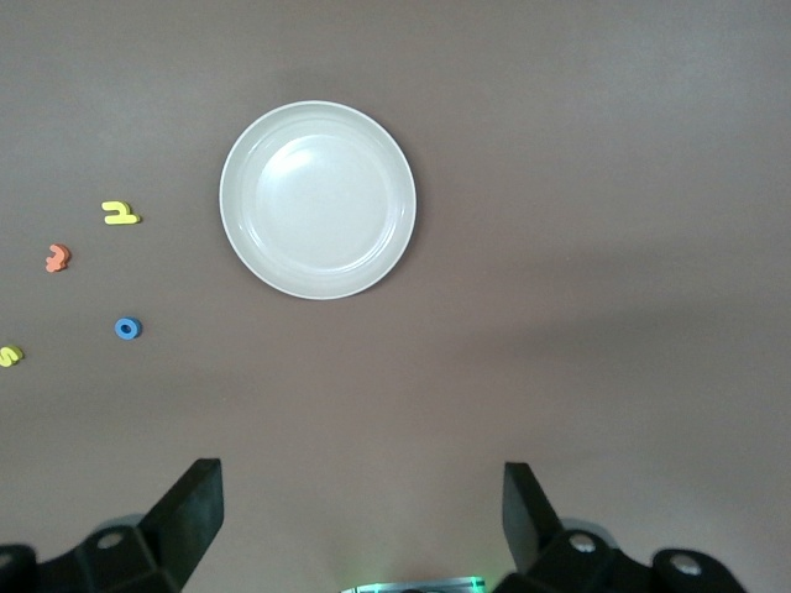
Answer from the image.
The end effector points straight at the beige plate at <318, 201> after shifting 70 millimetres left and 121 millimetres up.
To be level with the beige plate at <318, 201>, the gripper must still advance 356 millimetres.
